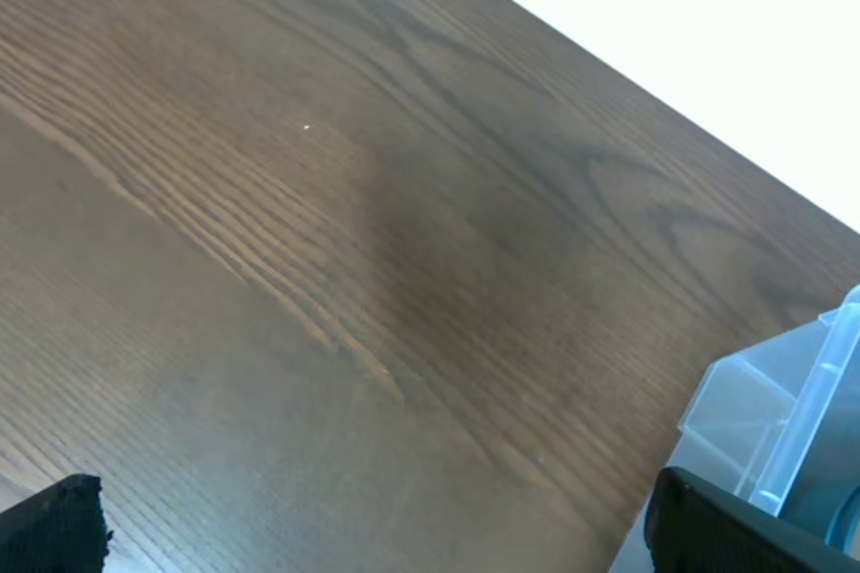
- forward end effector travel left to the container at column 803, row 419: 162 mm
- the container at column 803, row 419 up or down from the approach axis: down
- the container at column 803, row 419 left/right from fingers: right by 225 mm
